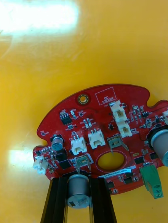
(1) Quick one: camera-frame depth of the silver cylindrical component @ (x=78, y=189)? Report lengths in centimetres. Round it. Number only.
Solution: 9
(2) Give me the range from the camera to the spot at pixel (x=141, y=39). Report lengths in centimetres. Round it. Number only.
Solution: 8
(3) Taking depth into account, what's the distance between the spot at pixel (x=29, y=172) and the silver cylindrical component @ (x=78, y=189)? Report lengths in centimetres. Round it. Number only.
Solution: 4
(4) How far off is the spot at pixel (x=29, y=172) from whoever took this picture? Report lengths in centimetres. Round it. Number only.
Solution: 11
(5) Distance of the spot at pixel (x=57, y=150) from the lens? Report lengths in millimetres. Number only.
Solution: 91
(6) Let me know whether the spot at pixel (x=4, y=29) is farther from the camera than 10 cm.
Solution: No.
